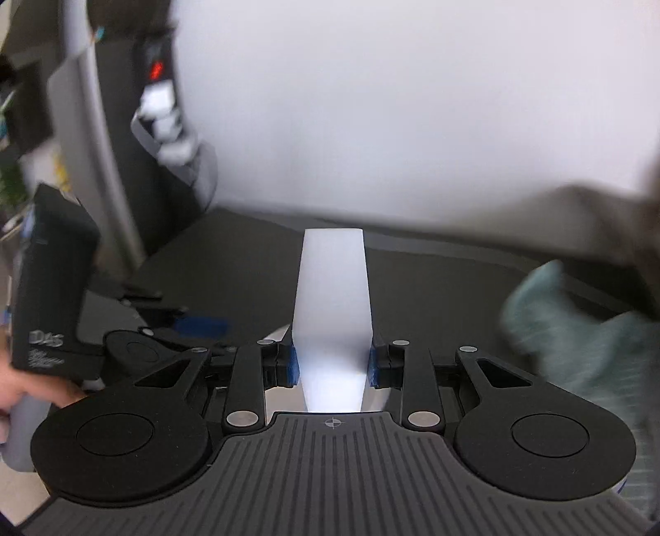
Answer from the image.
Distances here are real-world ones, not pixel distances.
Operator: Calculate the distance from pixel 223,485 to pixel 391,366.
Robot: About 6.9 cm apart.
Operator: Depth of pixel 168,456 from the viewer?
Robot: 4.3 cm from the camera.
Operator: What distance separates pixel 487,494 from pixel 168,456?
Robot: Approximately 5.6 cm.
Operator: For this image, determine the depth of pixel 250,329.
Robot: It's about 38.9 cm away.
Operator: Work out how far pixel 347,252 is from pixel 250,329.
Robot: roughly 29.7 cm
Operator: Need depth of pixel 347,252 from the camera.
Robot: Approximately 13.3 cm.
